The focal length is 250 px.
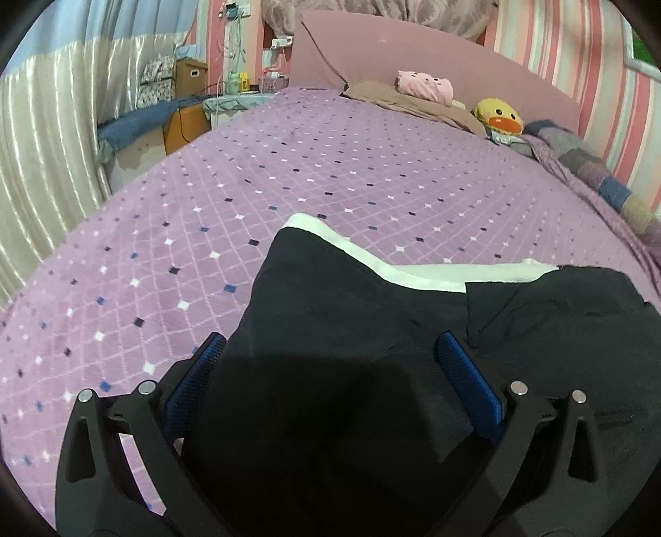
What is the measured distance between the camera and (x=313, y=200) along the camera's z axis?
0.26 metres

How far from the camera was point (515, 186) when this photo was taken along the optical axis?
413 mm

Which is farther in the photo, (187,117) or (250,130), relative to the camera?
(187,117)

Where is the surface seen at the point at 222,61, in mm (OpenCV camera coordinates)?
(-664, -1329, 1188)

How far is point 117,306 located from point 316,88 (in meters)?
1.35

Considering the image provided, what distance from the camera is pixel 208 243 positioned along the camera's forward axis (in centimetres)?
20.3

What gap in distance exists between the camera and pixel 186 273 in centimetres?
17.6

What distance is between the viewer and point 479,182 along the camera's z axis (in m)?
0.38

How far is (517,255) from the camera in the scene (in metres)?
0.23

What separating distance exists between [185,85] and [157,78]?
0.19m

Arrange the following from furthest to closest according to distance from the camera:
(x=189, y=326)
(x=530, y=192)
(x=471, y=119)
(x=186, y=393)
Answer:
(x=471, y=119) > (x=530, y=192) > (x=189, y=326) > (x=186, y=393)

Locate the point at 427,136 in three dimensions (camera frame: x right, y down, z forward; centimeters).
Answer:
(26.7, -32.8, 56.1)

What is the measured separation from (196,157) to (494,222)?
44.7cm

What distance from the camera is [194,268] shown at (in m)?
0.18

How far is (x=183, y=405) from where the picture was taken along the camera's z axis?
6.7cm

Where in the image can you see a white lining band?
[377, 266]

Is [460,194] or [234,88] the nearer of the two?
[460,194]

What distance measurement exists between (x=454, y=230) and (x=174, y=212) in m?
0.30
